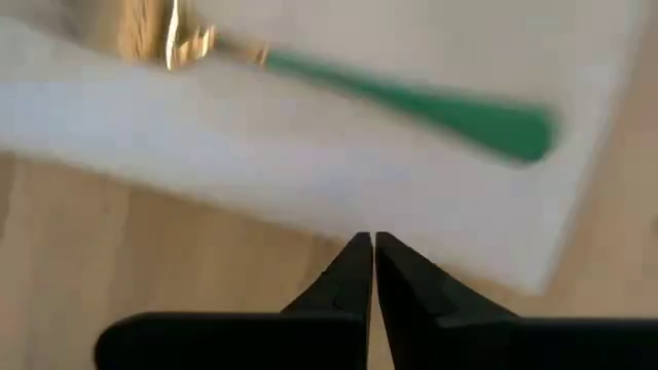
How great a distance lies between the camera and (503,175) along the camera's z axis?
0.456ft

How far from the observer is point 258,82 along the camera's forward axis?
0.442 ft

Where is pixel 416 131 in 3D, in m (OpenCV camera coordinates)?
(0.035, -0.024, 0.137)

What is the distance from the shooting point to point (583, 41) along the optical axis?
0.137 metres

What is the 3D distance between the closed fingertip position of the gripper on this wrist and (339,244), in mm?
38

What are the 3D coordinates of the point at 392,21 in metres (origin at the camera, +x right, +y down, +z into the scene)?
(0.024, -0.068, 0.134)

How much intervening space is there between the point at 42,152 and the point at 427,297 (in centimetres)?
16.8

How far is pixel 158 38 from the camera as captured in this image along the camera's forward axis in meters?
0.134

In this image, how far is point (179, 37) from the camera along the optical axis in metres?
0.134

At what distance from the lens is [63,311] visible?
158 mm

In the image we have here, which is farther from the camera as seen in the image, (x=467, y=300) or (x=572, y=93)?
(x=572, y=93)

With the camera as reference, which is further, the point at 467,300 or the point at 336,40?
the point at 336,40

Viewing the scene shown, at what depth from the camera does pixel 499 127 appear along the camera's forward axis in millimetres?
138

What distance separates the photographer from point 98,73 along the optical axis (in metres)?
0.136

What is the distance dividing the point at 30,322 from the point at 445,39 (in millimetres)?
229

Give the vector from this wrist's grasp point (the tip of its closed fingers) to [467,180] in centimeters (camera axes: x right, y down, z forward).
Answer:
(4.5, -2.3, 2.7)

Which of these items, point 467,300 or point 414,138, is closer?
point 467,300

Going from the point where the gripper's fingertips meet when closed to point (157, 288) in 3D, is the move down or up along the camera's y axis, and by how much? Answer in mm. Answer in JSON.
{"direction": "down", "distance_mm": 27}

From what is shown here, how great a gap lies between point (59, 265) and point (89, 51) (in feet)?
0.324

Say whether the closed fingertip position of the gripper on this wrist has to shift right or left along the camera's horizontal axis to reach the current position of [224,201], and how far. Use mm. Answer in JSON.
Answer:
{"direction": "left", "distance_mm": 56}

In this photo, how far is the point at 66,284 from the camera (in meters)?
0.156

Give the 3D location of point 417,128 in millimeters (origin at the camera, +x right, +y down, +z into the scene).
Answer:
(35, -25, 137)

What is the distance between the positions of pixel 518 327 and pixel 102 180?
170 millimetres

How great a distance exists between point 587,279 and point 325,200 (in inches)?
4.96

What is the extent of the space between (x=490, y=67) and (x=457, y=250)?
0.076 m
